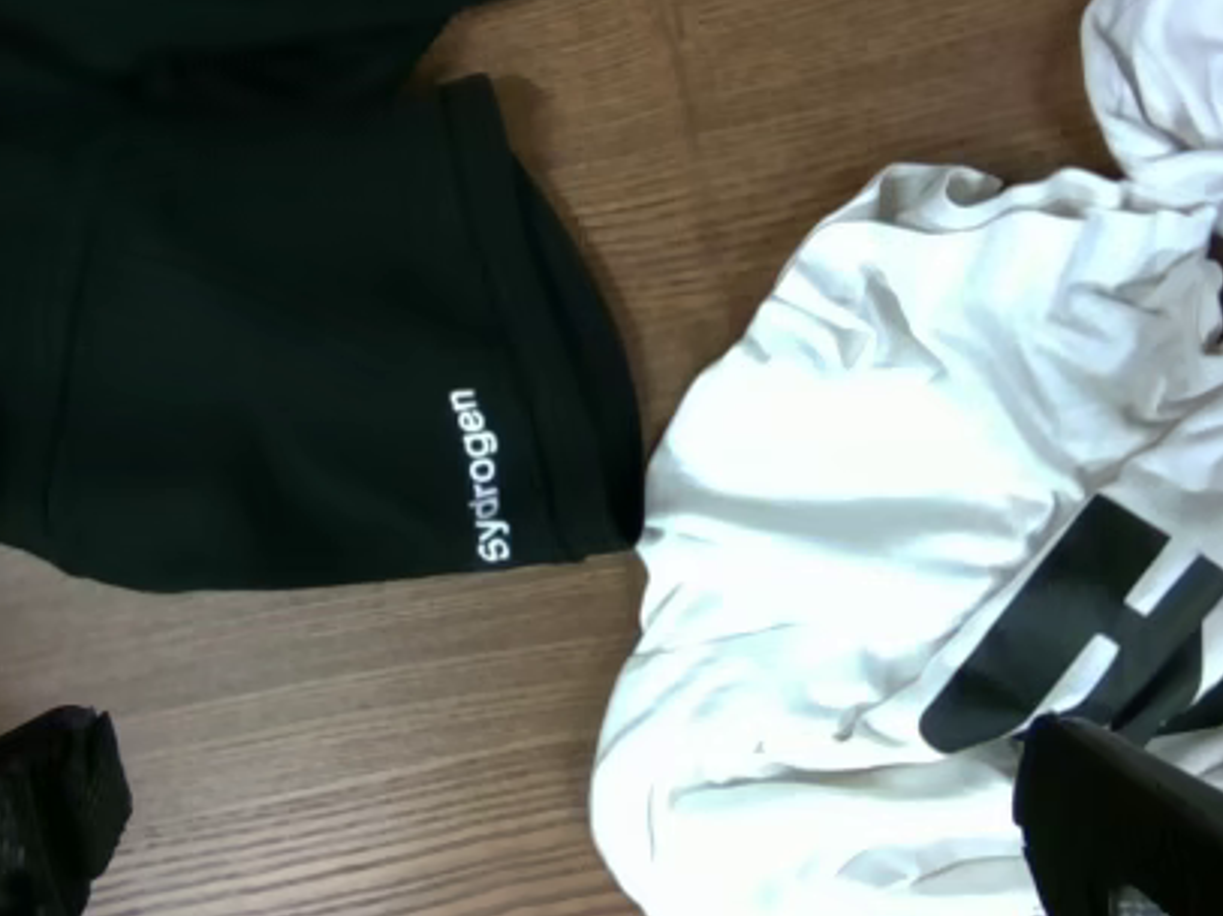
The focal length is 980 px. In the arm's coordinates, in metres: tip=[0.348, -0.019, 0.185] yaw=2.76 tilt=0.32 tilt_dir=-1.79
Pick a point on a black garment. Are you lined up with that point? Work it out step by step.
Black garment: at (85, 284)
Going straight down, the gripper lands at: (609, 444)
Error right in the picture ≈ -0.159 m
Error up in the picture ≈ 0.047 m
Picture right, in the arm's axes = (cos(yaw), sin(yaw)) = (cos(2.76), sin(2.76)) = (-0.928, 0.372)
Picture up, in the arm's axes = (-sin(yaw), cos(yaw)) = (-0.372, -0.928)
Move = error right × picture right + error up × picture up = -0.159 × (-0.928, 0.372) + 0.047 × (-0.372, -0.928) = (0.130, -0.103) m
New position = tip + move = (0.348, -0.019) + (0.130, -0.103) = (0.478, -0.122) m
Distance to move = √(0.130² + (-0.103)²) = 0.166 m
Lined up (within 0.02 m)? 0.166 ≥ 0.02, so no
